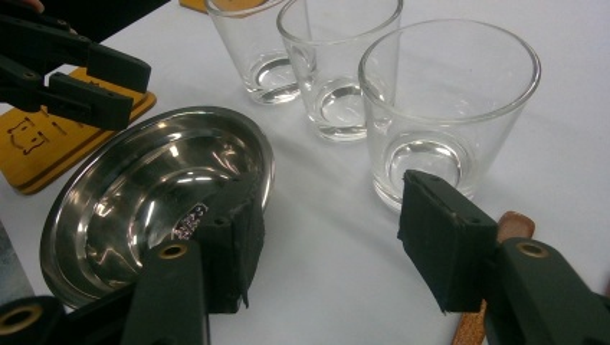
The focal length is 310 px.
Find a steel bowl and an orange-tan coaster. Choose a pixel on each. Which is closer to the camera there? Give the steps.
Steel bowl: pixel (157, 173), depth ≈ 22.2 cm
Orange-tan coaster: pixel (48, 141), depth ≈ 29.2 cm
Depths: 22.2 < 29.2
Closer: steel bowl
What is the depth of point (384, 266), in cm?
17.3
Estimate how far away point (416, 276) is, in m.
0.166
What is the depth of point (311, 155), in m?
0.230
